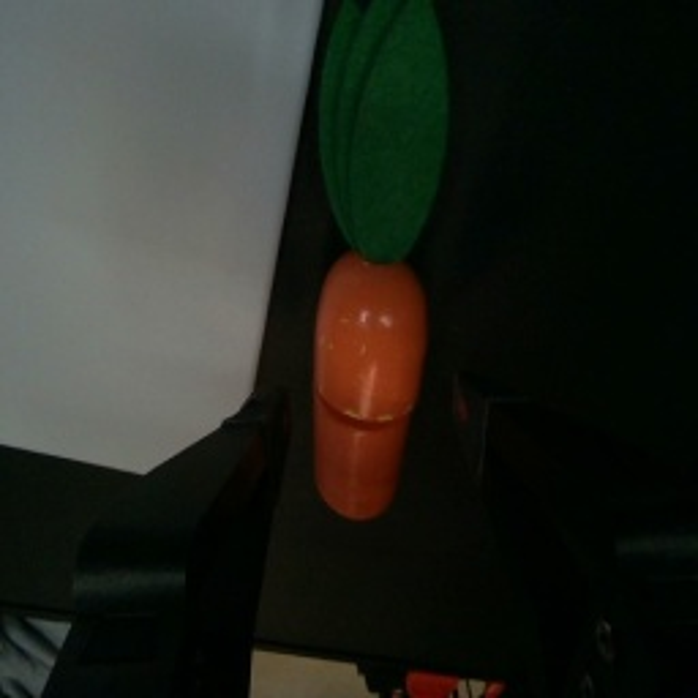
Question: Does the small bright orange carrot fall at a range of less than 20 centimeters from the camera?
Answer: yes

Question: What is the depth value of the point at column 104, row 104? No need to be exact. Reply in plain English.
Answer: The distance from the camera to the point at column 104, row 104 is 14 centimeters.

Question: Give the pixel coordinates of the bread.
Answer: I can't see the bread here.

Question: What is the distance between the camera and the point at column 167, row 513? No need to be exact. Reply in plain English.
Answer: The distance between the camera and the point at column 167, row 513 comes out to 8 centimeters.

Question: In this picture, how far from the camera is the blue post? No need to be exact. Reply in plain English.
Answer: I can't tell, because I don't see any blue post.

